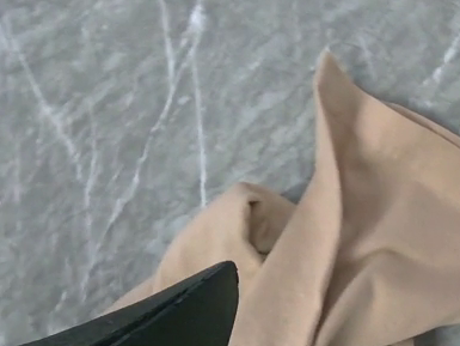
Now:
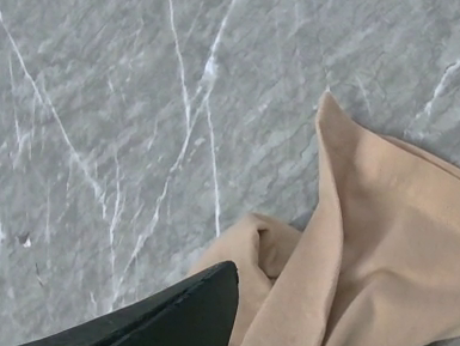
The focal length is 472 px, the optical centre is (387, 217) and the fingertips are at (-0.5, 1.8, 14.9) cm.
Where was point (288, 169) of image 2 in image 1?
[282, 135]
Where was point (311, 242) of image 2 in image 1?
[306, 216]
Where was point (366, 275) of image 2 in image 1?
[365, 255]
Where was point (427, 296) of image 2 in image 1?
[430, 279]
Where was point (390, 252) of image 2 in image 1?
[391, 230]
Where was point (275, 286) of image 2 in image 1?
[266, 263]
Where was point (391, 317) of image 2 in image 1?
[391, 301]
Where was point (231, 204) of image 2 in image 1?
[218, 170]
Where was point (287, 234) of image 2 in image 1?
[279, 206]
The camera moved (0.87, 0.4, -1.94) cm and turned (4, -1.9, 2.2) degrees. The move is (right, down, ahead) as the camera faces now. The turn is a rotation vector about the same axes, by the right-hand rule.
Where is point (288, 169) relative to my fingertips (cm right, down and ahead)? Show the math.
Same point in image 1: (282, 135)
Lens distortion: small
With the camera's turn undone = (282, 135) rotated by (-4, 1.9, -2.2) degrees = (297, 173)
Parallax in x = 297 - 288 = 9 px, too small to triangulate
Depth ≈ 31.1 cm
Right of the camera = (x - centre x) * depth / focal length = (288 - 387) * 31.1 / 472 = -6.5 cm
Down from the camera = (y - centre y) * depth / focal length = (169 - 217) * 31.1 / 472 = -3.2 cm
From the fingertips = (right, down, depth) - fingertips = (-6.5, -3.2, 31.1) - (-0.5, 1.8, 14.9) = (-6.0, -5.0, 16.2) cm
Between the fingers? no
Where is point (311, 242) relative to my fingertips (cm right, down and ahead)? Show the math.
Same point in image 1: (306, 216)
Lens distortion: small
With the camera's turn undone = (306, 216) rotated by (-4, 1.9, -2.2) degrees = (323, 252)
Parallax in x = 323 - 311 = 12 px
Pixels from centre = 323 - 387 = -64 px
Depth = (focal length * move right - pixels from centre * move ahead) / parallax = (472 * 0.87 - (-64) * (-1.94)) / 12 = (410.64 - 124.16) / 12 = 286.48 / 12 = 23.9 cm
Right of the camera = (x - centre x) * depth / focal length = (311 - 387) * 23.9 / 472 = -3.8 cm
Down from the camera = (y - centre y) * depth / focal length = (242 - 217) * 23.9 / 472 = 1.3 cm
From the fingertips = (right, down, depth) - fingertips = (-3.8, 1.3, 23.9) - (-0.5, 1.8, 14.9) = (-3.3, -0.5, 9.0) cm
Between the fingers? no
